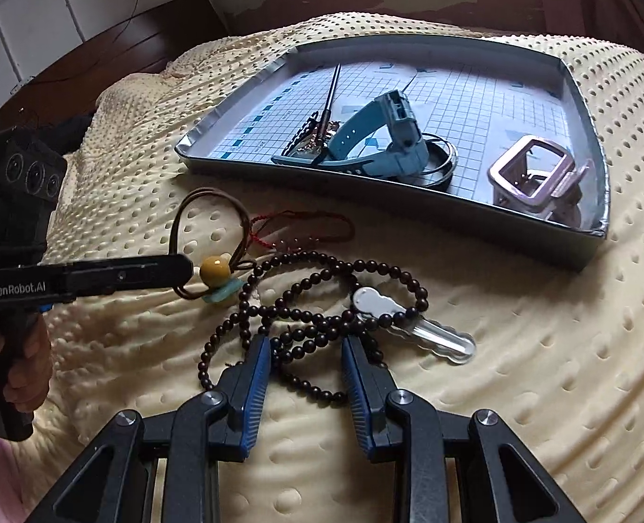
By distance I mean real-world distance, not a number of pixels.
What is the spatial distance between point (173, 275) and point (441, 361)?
0.135 meters

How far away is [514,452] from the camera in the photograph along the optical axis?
0.050 m

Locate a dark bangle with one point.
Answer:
(444,166)

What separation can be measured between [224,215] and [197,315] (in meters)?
0.074

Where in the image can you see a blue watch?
[385,140]

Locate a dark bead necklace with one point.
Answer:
(324, 314)

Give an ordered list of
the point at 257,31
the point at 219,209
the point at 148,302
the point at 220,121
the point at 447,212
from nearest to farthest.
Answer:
the point at 447,212 → the point at 148,302 → the point at 219,209 → the point at 220,121 → the point at 257,31

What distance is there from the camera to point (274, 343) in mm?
128

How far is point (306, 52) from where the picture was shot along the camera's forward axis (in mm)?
324

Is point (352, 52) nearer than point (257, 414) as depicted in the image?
No

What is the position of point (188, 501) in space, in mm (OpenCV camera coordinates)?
(-26, 48, 38)

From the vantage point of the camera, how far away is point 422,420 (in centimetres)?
6.6

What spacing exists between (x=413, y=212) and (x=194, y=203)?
169 mm

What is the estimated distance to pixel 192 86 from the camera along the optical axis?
0.440 m

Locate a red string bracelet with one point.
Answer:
(310, 225)

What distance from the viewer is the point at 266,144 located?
25.0 centimetres

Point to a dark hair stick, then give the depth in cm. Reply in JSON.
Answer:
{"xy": [332, 89], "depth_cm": 25.1}

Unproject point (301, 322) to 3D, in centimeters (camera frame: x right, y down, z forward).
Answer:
(-0.9, 2.9, 13.5)

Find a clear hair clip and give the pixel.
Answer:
(423, 333)

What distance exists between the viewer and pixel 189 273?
144 millimetres

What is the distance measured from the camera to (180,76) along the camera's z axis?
25.80 inches

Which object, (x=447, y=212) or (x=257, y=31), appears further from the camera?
(x=257, y=31)

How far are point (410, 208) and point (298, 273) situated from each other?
0.068 metres
